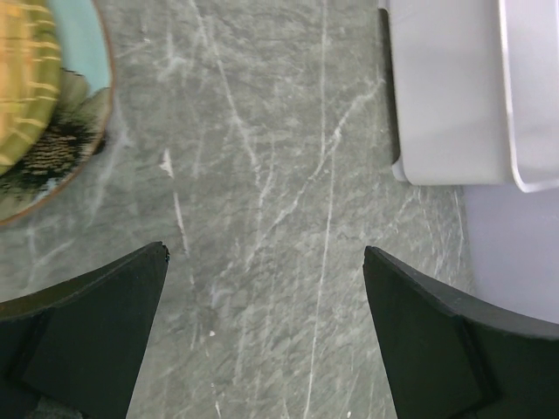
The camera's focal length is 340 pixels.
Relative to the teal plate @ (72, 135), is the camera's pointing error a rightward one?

Yes

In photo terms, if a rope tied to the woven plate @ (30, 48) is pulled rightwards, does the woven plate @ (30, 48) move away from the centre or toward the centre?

Toward the centre

